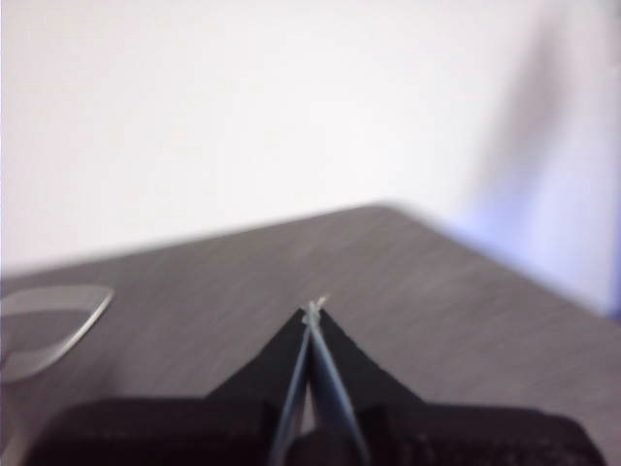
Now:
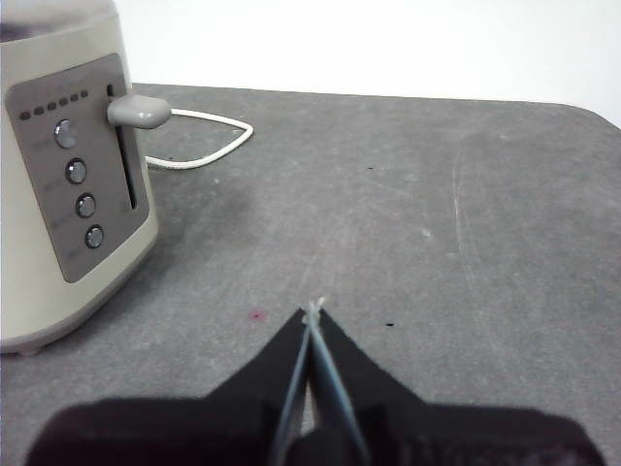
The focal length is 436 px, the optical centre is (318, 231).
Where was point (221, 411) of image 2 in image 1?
on the gripper
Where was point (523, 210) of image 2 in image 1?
[361, 318]
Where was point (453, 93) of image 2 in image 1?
[286, 216]
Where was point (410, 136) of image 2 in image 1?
[257, 269]
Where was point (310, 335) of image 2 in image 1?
on the gripper
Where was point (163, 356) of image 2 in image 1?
out of view
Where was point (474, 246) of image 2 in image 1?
hidden
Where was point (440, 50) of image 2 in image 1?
[264, 185]
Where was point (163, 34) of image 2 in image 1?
out of view
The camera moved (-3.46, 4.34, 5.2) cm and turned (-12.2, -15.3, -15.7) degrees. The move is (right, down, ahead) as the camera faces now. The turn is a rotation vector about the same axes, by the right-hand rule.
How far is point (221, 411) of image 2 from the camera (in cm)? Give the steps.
Same point in image 1: it moves with the camera, so can't triangulate
Estimated depth ≈ 5.6 cm
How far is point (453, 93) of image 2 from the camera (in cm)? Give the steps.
Same point in image 1: (286, 216)
Lens distortion: small
With the camera's turn undone = (286, 216) rotated by (12.2, 15.3, 15.7) degrees = (422, 128)
Parallax in y = 128 - 93 = 35 px
Pixels from centre = 128 - 231 = -103 px
Depth = (focal length * move down - pixels from centre * move ahead) / parallax = (436 * 4.34 - (-103) * 5.2) / 35 = (1892.24 - (-535.6)) / 35 = 2427.84 / 35 = 69.4 cm
